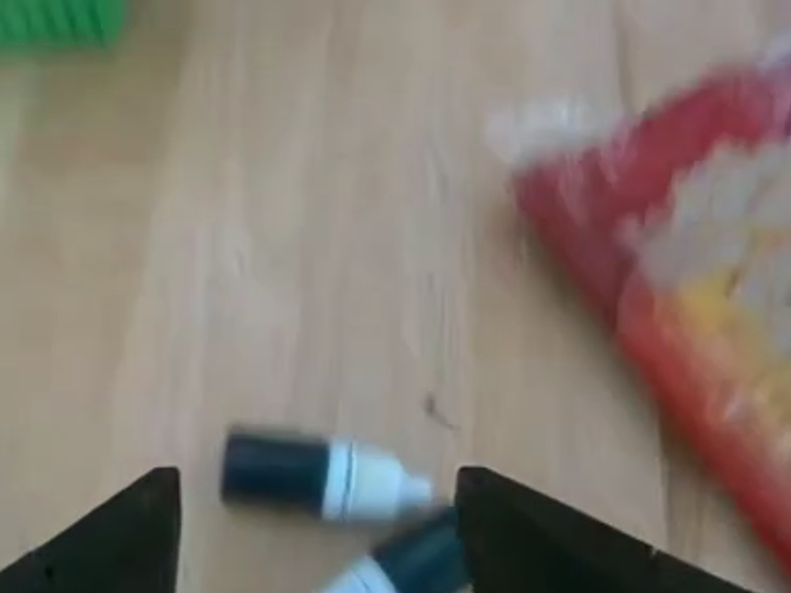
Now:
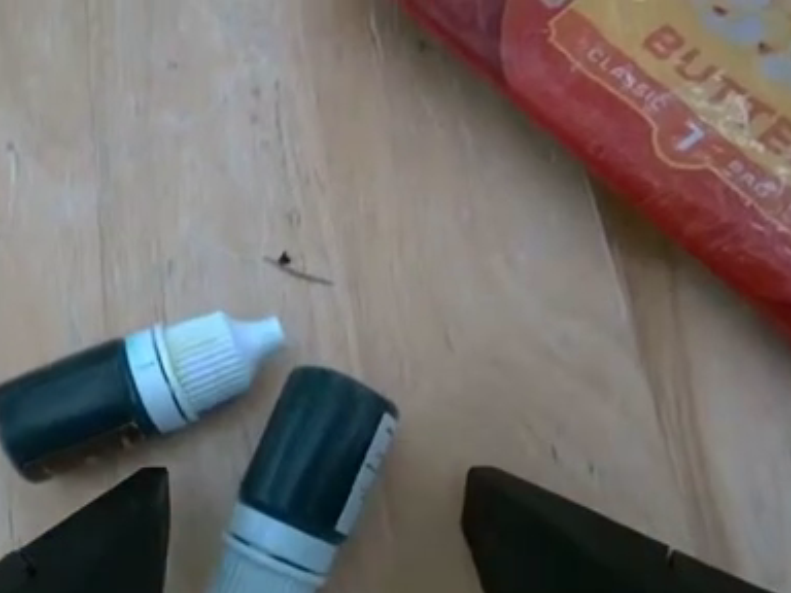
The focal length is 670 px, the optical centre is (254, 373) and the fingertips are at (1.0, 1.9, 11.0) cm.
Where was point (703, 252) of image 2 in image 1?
[729, 481]
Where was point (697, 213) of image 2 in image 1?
[731, 456]
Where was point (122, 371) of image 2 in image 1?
[320, 465]
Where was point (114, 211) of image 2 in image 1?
[310, 329]
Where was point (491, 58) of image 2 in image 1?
[610, 307]
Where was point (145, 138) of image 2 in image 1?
[341, 281]
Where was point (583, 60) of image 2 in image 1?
[674, 333]
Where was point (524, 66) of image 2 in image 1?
[632, 322]
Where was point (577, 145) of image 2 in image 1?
[657, 384]
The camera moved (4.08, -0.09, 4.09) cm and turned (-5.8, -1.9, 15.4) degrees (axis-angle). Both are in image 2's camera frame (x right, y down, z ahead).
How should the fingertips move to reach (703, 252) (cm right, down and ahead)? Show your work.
In image 1: (729, 481)
Lens distortion: small
Corrected for the turn = (729, 481) rotated by (5.8, 1.9, -15.4) degrees = (765, 279)
Shift in x = 765 - 703 = 62 px
Pixels from centre = 765 - 254 = 511 px
Depth = (focal length × move right - pixels from centre × move ahead) / shift = (670 × 4.08 - 511 × 4.09) / 62 = (2733.6 - 2089.99) / 62 = 643.61 / 62 = 10.4 cm
Right of the camera = (x - centre x) × depth / focal length = (703 - 254) × 10.4 / 670 = 7.0 cm
Down from the camera = (y - centre y) × depth / focal length = (252 - 373) × 10.4 / 670 = -1.9 cm
Offset = (right, down, depth) - fingertips = (7.0, -1.9, 10.4) - (1.0, 1.9, 11.0) = (6.0, -3.8, -0.6) cm
Between the fingers? no
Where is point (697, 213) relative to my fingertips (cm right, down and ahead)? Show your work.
In image 1: (731, 456)
Lens distortion: small
Corrected for the turn = (731, 456) rotated by (5.8, 1.9, -15.4) degrees = (762, 254)
Shift in x = 762 - 697 = 65 px
Pixels from centre = 762 - 254 = 508 px
Depth = (focal length × move right - pixels from centre × move ahead) / shift = (670 × 4.08 - 508 × 4.09) / 65 = (2733.6 - 2077.72) / 65 = 655.88 / 65 = 10.1 cm
Right of the camera = (x - centre x) × depth / focal length = (697 - 254) × 10.1 / 670 = 6.7 cm
Down from the camera = (y - centre y) × depth / focal length = (213 - 373) × 10.1 / 670 = -2.4 cm
Offset = (right, down, depth) - fingertips = (6.7, -2.4, 10.1) - (1.0, 1.9, 11.0) = (5.7, -4.3, -0.9) cm
Between the fingers? no
